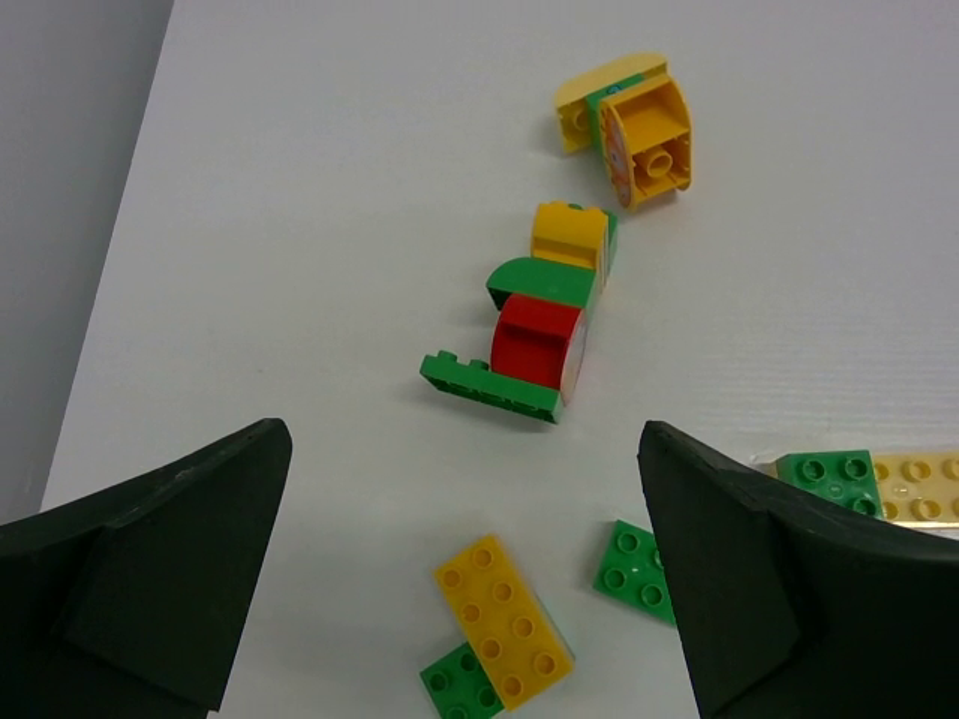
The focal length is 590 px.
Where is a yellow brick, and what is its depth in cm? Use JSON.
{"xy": [520, 650], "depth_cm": 23.9}
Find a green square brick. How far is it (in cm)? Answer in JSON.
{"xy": [841, 478], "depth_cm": 23.4}
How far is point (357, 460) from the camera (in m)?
0.307
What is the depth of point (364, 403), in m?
0.316
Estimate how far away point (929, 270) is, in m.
0.280
